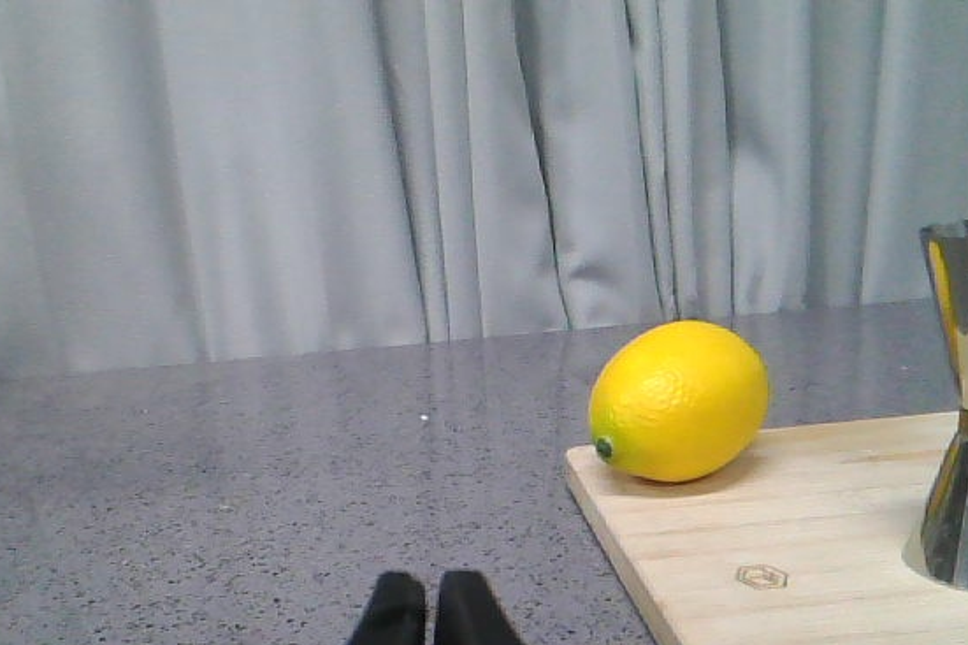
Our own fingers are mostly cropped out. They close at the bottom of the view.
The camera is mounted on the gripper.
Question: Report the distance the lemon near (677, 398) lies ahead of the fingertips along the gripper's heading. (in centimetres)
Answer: 23.2 centimetres

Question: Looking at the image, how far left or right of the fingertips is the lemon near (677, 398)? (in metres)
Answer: right by 0.104 metres

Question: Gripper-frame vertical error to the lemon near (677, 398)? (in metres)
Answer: down by 0.057 metres

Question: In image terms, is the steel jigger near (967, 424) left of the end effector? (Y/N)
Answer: N

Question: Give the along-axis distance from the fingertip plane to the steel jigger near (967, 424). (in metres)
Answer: 0.164 metres

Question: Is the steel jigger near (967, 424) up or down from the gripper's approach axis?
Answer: down

